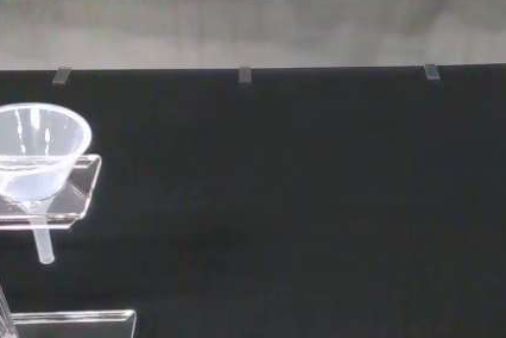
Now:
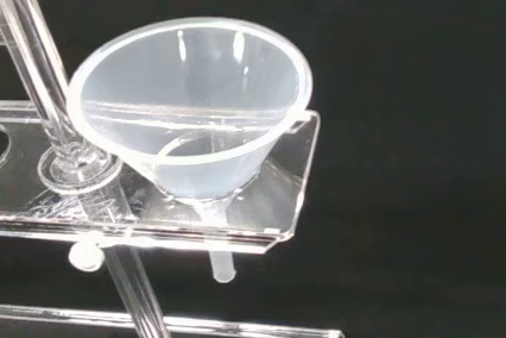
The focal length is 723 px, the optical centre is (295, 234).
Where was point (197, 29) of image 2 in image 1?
[27, 109]
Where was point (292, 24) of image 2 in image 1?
[99, 114]
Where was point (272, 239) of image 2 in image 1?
[73, 219]
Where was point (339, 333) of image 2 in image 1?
[132, 312]
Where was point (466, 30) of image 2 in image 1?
[226, 117]
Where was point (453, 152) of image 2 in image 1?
[214, 197]
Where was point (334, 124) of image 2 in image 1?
[131, 182]
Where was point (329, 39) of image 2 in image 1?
[127, 124]
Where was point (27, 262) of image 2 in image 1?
out of view
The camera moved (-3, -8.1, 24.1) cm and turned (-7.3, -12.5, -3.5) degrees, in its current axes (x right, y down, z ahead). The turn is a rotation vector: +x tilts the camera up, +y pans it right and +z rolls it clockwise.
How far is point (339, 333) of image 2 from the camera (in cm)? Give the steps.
In image 1: (132, 312)
Lens distortion: small
Corrected for the turn = (132, 312) rotated by (7.3, 12.5, 3.5) degrees = (291, 213)
Disparity in y = 213 - 333 = -120 px
Pixels from centre = 213 - 234 = -21 px
Depth = (focal length × move down - pixels from centre × move ahead) / disparity = (723 × (-8.1) - (-21) × 24.1) / (-120) = (-5856.3 - (-506.1)) / (-120) = -5350.2 / (-120) = 44.6 cm
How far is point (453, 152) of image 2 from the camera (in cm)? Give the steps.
In image 1: (214, 197)
Lens distortion: small
Corrected for the turn = (214, 197) rotated by (7.3, 12.5, 3.5) degrees = (378, 103)
Disparity in x = 378 - 453 = -75 px
Pixels from centre = 378 - 295 = 83 px
Depth = (focal length × move right - pixels from centre × move ahead) / disparity = (723 × (-3) - 83 × 24.1) / (-75) = (-2169 - 2000.3) / (-75) = -4169.3 / (-75) = 55.6 cm
